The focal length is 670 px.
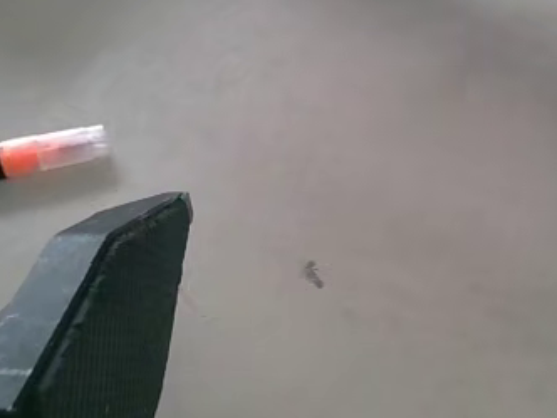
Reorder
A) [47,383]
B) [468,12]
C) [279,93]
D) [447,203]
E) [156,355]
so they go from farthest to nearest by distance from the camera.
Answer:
[468,12] > [279,93] > [447,203] > [156,355] > [47,383]

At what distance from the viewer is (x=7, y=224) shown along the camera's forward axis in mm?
200

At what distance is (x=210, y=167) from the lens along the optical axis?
22.0 cm

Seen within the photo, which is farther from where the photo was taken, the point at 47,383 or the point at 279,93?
the point at 279,93

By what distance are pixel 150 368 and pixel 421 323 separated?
11.3cm

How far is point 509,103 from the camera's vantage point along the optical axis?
0.25 m

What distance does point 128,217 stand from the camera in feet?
0.28

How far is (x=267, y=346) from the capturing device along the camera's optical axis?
0.581ft

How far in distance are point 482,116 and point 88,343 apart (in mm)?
205

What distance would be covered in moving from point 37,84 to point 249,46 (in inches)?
3.13

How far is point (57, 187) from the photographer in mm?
210

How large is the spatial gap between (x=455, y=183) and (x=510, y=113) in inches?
1.93

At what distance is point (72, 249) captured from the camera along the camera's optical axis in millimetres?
77

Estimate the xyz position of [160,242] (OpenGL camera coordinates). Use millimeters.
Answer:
(-15, -4, -89)

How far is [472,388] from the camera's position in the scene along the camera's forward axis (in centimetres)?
17.0

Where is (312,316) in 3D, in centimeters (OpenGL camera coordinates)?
(1.0, -2.9, -18.4)

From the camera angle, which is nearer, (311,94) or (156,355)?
(156,355)

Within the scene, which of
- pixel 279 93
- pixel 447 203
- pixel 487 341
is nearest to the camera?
pixel 487 341

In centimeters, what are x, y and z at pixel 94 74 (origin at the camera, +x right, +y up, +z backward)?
(-6.6, 4.9, -24.7)

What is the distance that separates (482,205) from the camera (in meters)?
0.21

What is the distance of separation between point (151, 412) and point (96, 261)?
0.02m

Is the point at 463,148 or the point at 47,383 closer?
the point at 47,383

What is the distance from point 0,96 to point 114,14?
0.06 metres
